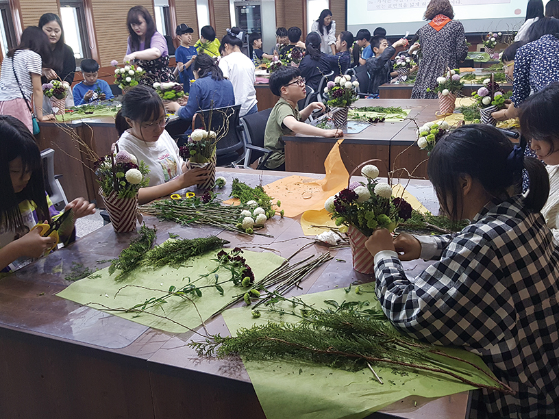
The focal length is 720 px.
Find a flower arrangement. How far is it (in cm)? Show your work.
Pixel: (368, 205)
Endpoints: (325, 202), (411, 208)
Apparent size = √((411 − 325)² + (208 − 202)²) = 86 px
Real size ≈ 23.8 cm
Distance = focal length × real size / apparent size = 720 × 23.8 / 86 = 199.3 cm
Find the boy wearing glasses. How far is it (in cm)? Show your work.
Pixel: (289, 115)
Endpoints: (282, 170), (294, 67)
Apparent size = √((294 − 282)² + (170 − 67)²) = 104 px
Real size ≈ 57.3 cm
Distance = focal length × real size / apparent size = 720 × 57.3 / 104 = 396.7 cm
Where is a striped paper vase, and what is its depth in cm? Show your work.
Pixel: (359, 251)
Endpoints: (351, 225), (366, 273)
Apparent size = √((366 − 351)² + (273 − 225)²) = 50 px
Real size ≈ 14.3 cm
Distance = focal length × real size / apparent size = 720 × 14.3 / 50 = 205.9 cm
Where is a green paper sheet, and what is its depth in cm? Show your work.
Pixel: (164, 281)
Endpoints: (59, 296), (283, 261)
Apparent size = √((283 − 59)² + (296 − 261)²) = 227 px
Real size ≈ 63.7 cm
Distance = focal length × real size / apparent size = 720 × 63.7 / 227 = 202.0 cm
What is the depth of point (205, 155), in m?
2.74
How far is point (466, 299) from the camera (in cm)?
170.0
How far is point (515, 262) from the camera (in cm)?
172.9
